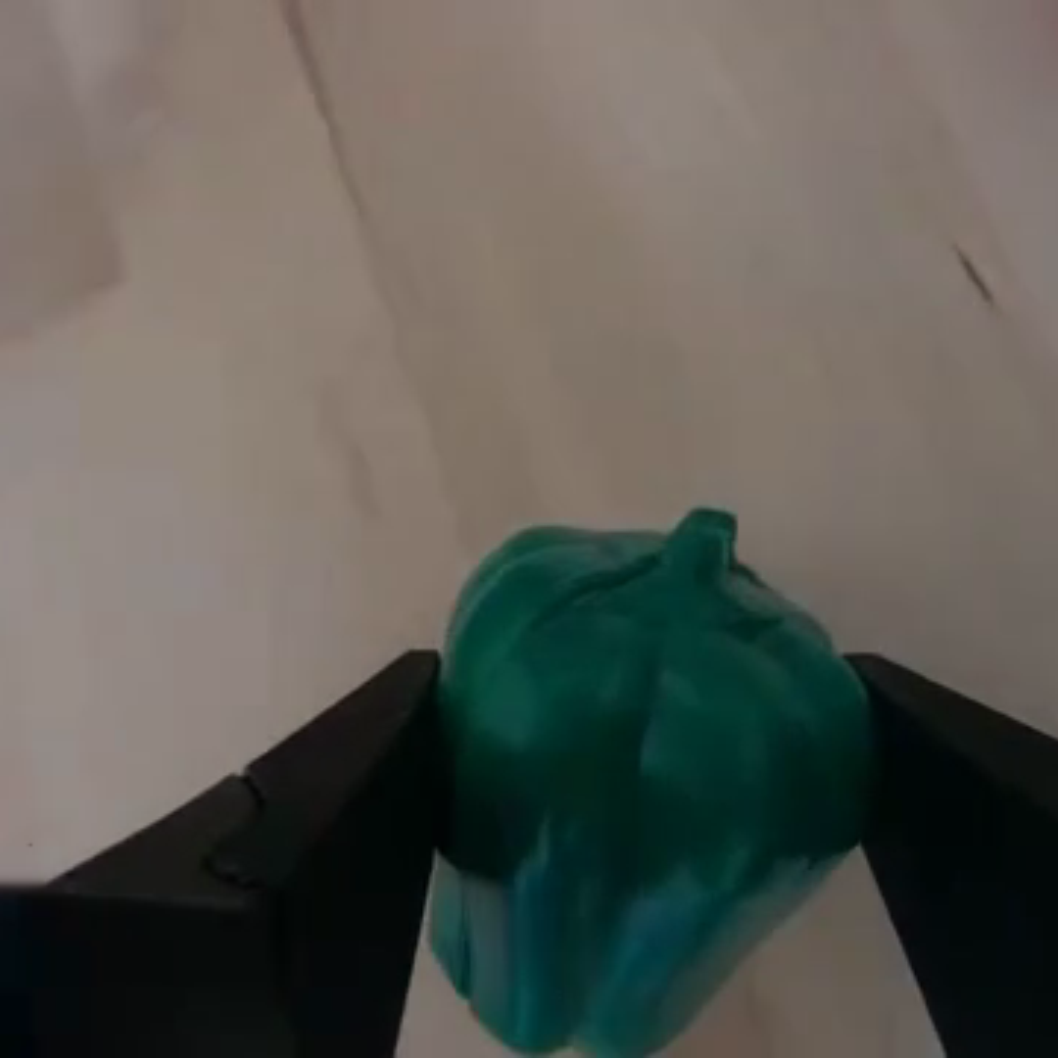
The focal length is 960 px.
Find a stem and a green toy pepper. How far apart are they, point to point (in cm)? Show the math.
Stem: at (703, 542), depth: about 9.9 cm
Green toy pepper: at (656, 780), depth: about 8.6 cm
Offset in the image plane: about 2.2 cm
Depth offset = 9.9 - 8.6 = 1.3 cm
Distance = sqrt(offset in the image plane^2 + depth offset^2) = sqrt(2.2^2 + 1.3^2) = 2.6 cm
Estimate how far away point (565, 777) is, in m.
0.086
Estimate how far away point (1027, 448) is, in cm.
13.5
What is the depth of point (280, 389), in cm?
17.3
